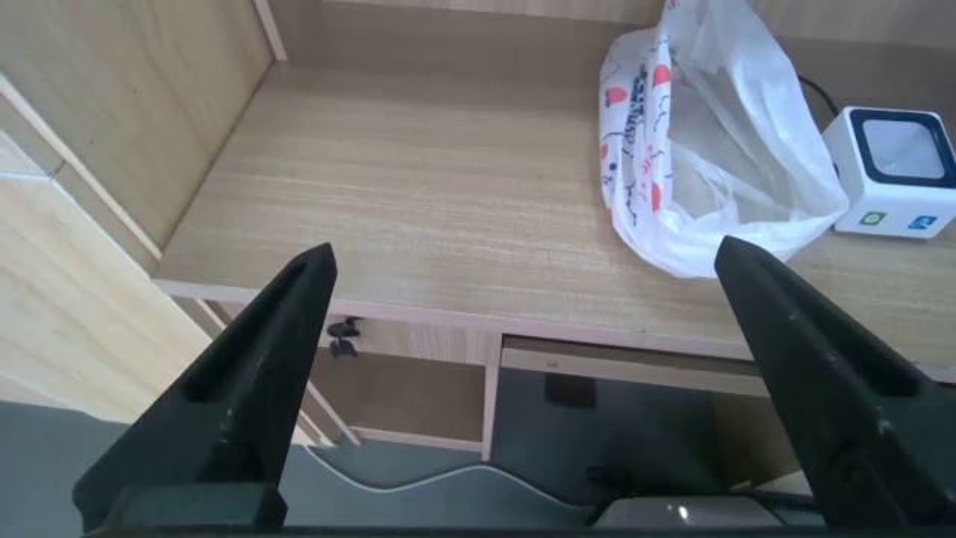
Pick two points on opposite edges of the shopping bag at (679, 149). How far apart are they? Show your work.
Physical size ≈ 20.0 cm
Opposite edges: (600, 183), (804, 97)
Size in the image = √((804 − 600)² + (183 − 97)²) = 221 px
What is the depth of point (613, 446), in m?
1.060
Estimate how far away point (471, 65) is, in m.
0.619
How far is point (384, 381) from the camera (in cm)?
100.6
